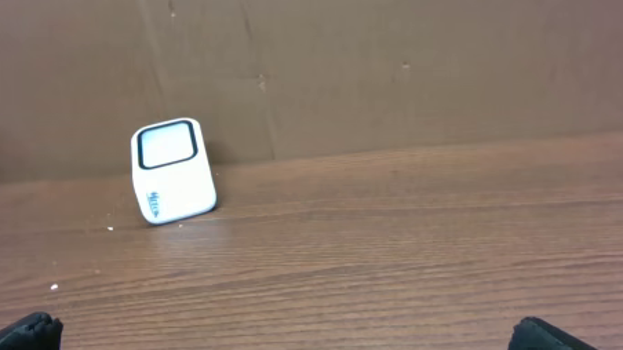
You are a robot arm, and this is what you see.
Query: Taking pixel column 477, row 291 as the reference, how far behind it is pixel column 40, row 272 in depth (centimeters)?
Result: 11.6
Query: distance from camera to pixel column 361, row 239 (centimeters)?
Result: 44.6
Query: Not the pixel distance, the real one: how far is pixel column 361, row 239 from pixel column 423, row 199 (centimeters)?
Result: 9.8
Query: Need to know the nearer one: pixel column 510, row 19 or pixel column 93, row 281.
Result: pixel column 93, row 281
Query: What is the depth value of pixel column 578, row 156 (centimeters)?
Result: 53.5
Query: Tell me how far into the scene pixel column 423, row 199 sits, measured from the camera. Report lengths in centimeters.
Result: 49.8
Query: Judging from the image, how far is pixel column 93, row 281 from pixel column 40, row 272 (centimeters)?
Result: 8.0
